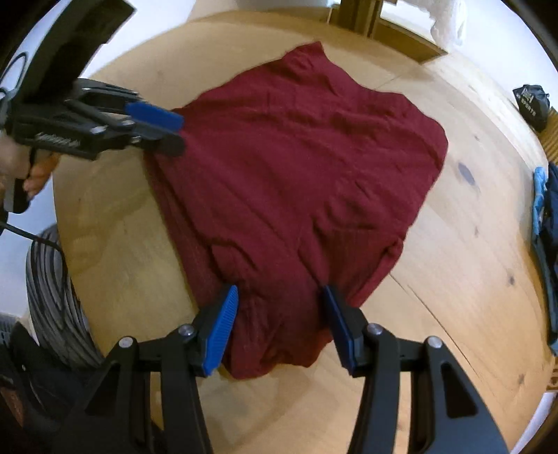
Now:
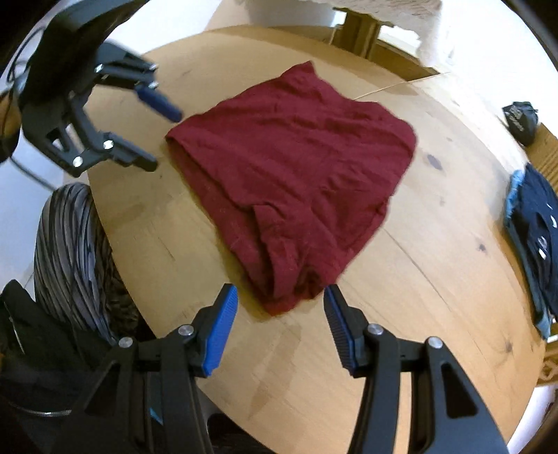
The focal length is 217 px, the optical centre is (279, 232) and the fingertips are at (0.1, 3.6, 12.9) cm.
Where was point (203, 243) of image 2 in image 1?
[169, 291]
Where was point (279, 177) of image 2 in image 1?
[257, 201]
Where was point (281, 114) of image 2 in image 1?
[275, 108]
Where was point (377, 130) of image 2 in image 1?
[398, 130]
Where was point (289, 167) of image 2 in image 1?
[273, 185]
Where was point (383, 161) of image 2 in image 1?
[403, 174]
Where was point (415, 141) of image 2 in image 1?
[445, 146]
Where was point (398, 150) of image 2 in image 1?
[424, 159]
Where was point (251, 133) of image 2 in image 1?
[233, 135]
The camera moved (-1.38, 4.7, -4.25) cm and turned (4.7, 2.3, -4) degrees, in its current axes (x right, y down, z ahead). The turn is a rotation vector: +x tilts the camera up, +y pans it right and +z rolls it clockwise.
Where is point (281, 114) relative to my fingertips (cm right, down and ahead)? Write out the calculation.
Same point in image 1: (275, 108)
Lens distortion: too large to triangulate
Depth ≈ 24.1 cm
Right of the camera ≈ 0.3 cm
Down from the camera ≈ -14.6 cm
Offset = (right, down, depth) - fingertips = (0.3, -14.6, 24.1) - (0.1, 3.6, 12.9) = (0.2, -18.2, 11.2) cm
Between the fingers? no
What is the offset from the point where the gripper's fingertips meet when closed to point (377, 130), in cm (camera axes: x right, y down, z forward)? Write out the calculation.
Same point in image 1: (398, 130)
Lens distortion: too large to triangulate
Depth ≈ 23.1 cm
Right of the camera ≈ 12.3 cm
Down from the camera ≈ -12.8 cm
Offset = (right, down, depth) - fingertips = (12.3, -12.8, 23.1) - (0.1, 3.6, 12.9) = (12.2, -16.4, 10.2) cm
Between the fingers? no
